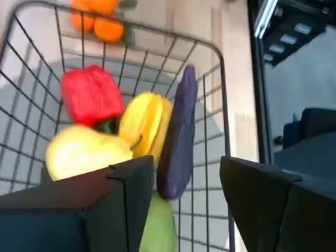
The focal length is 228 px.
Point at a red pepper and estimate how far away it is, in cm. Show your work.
Location: (89, 94)
Edges: (84, 67), (98, 124)
Apparent span = sqrt((98 - 84)**2 + (124 - 67)**2) = 59 px
Physical span ~ 6.9 cm
Depth = focal length * physical span / apparent span = 228 * 6.9 / 59 = 26.7 cm
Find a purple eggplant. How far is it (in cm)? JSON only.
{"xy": [178, 140], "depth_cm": 25.2}
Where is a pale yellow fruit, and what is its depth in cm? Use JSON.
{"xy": [83, 154], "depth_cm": 22.5}
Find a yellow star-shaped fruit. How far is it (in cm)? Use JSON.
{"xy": [144, 125], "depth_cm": 28.1}
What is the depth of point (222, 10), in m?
0.47
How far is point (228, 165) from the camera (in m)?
0.10
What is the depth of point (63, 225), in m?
0.04
